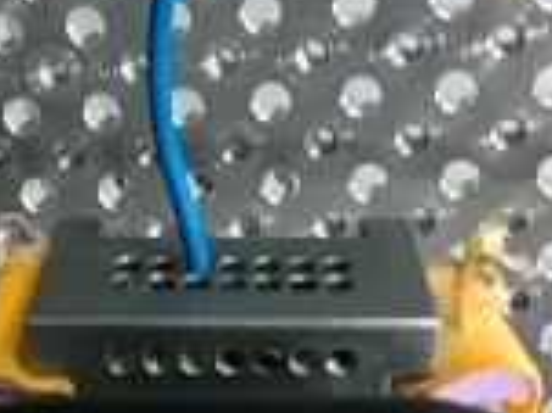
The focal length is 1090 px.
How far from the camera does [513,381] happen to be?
114 mm

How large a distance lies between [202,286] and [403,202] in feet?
0.441

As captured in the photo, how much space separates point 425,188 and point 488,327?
126 mm

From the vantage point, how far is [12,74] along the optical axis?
25.0 centimetres

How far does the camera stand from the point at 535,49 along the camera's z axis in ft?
0.746

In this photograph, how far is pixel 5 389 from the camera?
0.112 metres

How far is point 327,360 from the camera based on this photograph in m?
0.113

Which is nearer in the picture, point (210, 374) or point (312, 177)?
point (210, 374)

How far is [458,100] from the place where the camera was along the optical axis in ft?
0.770

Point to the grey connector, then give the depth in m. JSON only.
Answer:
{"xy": [224, 301], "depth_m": 0.114}

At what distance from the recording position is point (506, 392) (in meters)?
0.115

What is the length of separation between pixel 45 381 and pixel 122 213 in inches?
5.82

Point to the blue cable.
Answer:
[162,9]

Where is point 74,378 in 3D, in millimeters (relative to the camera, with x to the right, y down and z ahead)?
(-21, 18, 114)

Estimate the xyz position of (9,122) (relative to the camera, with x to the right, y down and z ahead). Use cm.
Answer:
(-6.3, -2.0, 25.5)

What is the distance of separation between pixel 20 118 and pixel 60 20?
0.088 ft

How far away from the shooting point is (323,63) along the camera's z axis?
237 mm
